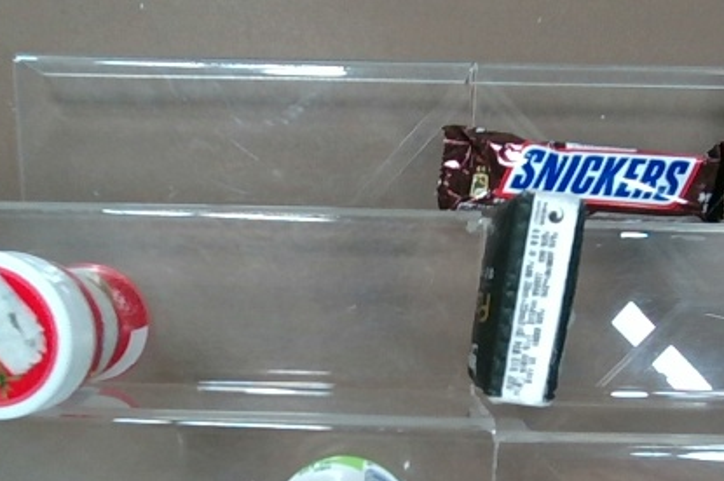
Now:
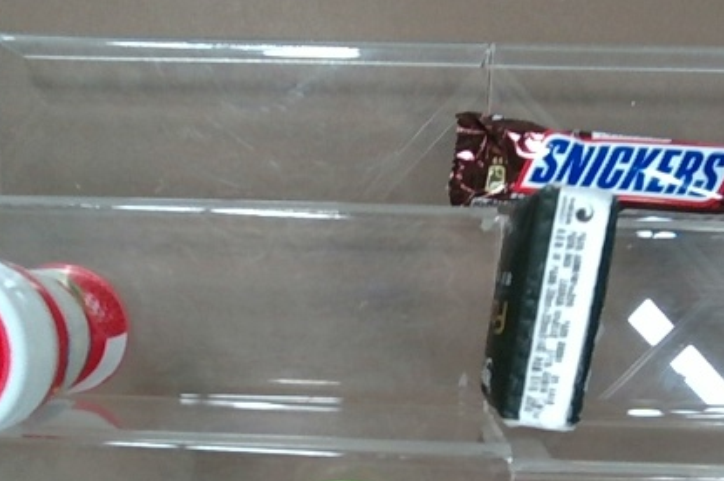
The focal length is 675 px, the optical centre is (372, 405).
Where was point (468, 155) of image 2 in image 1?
[454, 164]
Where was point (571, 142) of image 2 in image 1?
[547, 151]
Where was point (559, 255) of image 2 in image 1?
[534, 252]
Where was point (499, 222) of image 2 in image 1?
[483, 224]
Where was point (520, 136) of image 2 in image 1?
[501, 147]
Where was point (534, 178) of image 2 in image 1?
[514, 185]
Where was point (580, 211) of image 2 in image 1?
[552, 213]
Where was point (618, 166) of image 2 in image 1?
[589, 173]
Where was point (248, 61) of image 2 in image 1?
[252, 79]
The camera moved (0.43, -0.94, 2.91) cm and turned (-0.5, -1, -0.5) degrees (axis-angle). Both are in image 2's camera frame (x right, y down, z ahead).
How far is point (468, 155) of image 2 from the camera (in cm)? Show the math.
Match in image 1: (454, 164)
Lens distortion: small
With the camera's turn undone = (454, 164) rotated by (0.5, 1, 0.5) degrees = (468, 158)
Parallax in y = 158 - 155 = 3 px, too small to triangulate
Depth ≈ 30.2 cm
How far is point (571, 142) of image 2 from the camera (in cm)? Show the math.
Match in image 1: (547, 151)
Lens distortion: small
With the camera's turn undone = (547, 151) rotated by (0.5, 1, 0.5) degrees = (562, 145)
Parallax in x = 562 - 571 = -9 px, too small to triangulate
Depth ≈ 28.8 cm
